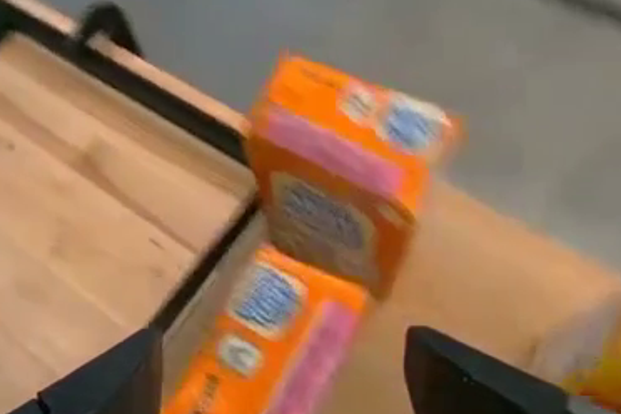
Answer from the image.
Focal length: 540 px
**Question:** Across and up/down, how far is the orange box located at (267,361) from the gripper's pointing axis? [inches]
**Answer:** left 0.1 in / down 1.3 in

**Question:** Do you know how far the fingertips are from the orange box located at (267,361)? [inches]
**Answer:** 2.3 in

